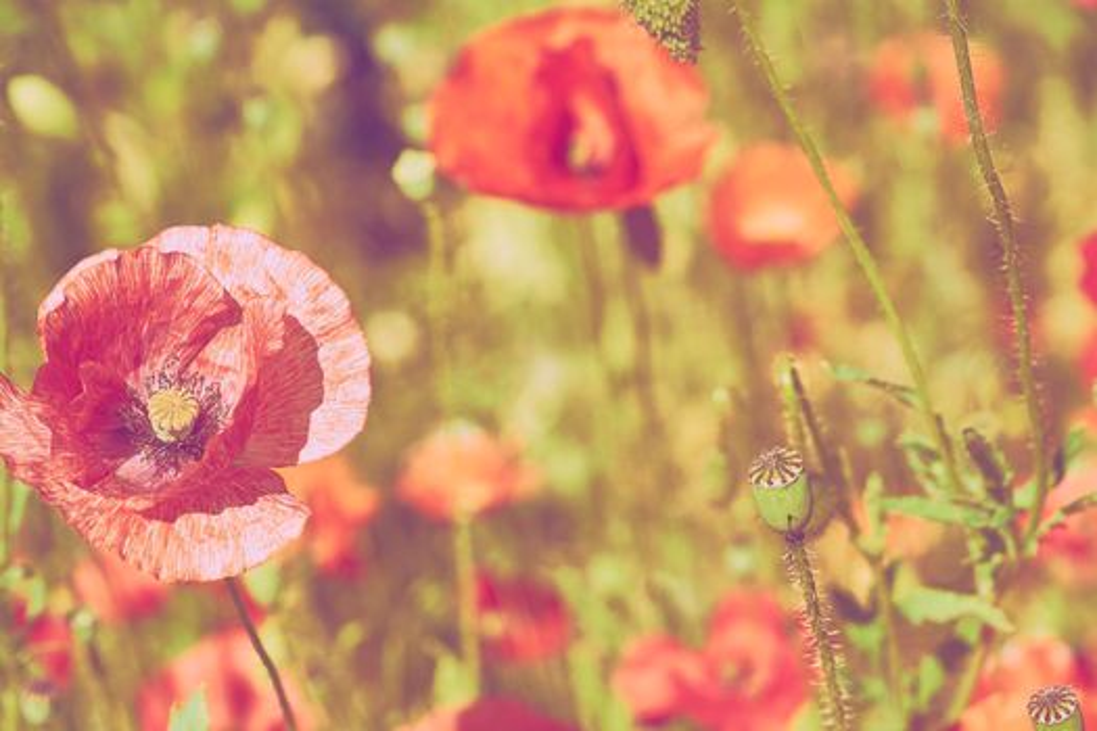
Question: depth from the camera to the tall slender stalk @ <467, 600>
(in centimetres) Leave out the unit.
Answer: 62.6

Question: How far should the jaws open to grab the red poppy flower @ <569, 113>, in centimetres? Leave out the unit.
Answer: 7.0

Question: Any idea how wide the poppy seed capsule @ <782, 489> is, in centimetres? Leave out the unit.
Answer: 1.0

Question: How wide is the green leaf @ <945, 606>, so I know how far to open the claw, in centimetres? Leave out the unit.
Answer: 0.6

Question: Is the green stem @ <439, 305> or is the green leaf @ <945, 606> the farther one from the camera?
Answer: green stem

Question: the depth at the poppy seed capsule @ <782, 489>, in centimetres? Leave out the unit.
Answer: 45.2

